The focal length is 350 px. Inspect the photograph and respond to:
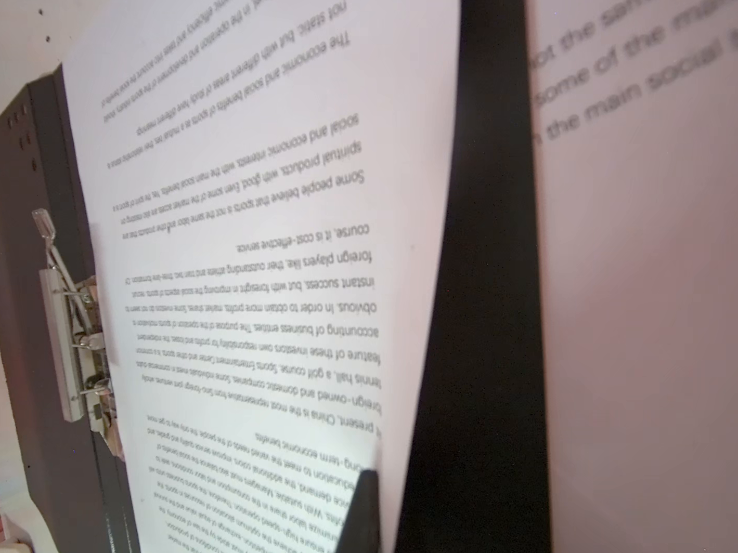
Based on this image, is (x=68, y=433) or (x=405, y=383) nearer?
(x=405, y=383)

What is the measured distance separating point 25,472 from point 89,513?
0.685ft

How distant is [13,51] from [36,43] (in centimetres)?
4.4

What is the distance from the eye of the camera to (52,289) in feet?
0.549

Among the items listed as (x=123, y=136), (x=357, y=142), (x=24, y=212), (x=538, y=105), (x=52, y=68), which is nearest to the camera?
(x=538, y=105)

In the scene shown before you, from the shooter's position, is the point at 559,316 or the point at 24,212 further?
the point at 24,212

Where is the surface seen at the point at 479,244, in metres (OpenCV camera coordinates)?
(0.024, -0.006, 0.076)

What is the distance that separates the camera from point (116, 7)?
0.488 ft

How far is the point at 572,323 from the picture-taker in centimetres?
6.8

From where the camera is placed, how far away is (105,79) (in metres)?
0.160

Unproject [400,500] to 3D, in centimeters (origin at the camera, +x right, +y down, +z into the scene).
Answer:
(0.9, 5.8, 9.5)

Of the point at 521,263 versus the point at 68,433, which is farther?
the point at 68,433

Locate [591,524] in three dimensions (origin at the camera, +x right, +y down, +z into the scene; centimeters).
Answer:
(4.6, 4.8, 6.9)

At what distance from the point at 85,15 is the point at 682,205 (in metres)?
0.236

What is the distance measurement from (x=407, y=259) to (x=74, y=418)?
0.606ft

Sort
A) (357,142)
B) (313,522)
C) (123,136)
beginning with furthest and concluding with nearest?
(123,136), (313,522), (357,142)

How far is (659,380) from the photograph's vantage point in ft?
0.200

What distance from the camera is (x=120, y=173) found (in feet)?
0.529

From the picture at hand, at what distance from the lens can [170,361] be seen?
0.156 meters

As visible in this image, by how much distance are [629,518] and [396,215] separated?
0.248 feet

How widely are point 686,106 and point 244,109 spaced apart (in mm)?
106

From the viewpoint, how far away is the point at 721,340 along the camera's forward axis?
0.184 feet

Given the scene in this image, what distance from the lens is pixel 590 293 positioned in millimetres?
66
